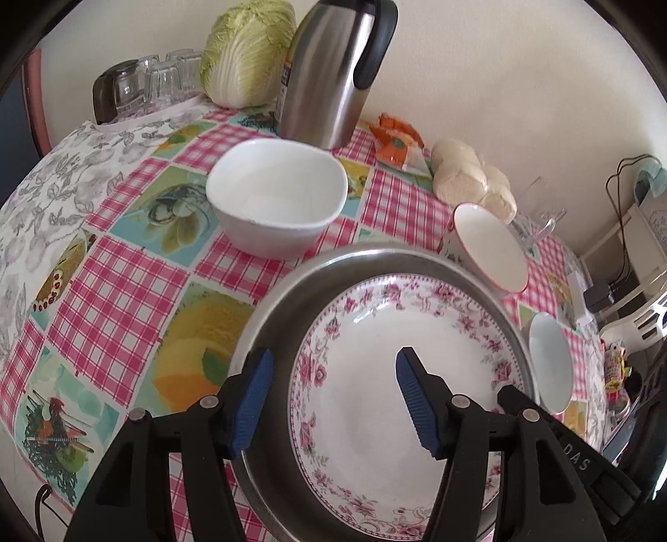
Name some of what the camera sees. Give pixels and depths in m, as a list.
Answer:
- snack packet [396,141]: 0.312 m
- wide metal pan [275,317]: 0.137 m
- square white bowl [277,196]: 0.250 m
- floral-rimmed white plate [361,392]: 0.154 m
- steel thermos jug [333,71]: 0.228 m

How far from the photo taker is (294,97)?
0.265m

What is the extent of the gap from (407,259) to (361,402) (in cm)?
10.7

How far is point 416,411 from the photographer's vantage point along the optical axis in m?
0.084

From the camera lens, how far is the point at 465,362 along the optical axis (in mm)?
181

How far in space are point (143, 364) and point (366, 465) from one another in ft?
0.561

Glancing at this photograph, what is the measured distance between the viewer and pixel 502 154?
0.413m

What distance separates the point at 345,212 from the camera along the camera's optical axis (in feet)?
0.888

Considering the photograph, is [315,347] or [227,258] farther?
[227,258]

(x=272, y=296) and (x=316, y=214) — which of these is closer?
(x=272, y=296)

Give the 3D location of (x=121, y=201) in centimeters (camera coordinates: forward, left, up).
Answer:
(20.1, 23.5, 9.5)

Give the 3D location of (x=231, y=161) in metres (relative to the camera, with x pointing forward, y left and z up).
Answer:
(0.189, 0.087, 0.107)

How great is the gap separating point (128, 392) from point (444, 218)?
1.282 ft

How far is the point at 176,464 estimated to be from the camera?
119mm

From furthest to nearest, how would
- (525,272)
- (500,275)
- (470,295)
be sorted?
(500,275), (525,272), (470,295)

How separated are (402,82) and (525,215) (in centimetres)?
33.2

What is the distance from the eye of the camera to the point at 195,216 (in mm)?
219

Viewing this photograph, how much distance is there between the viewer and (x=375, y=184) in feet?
1.015
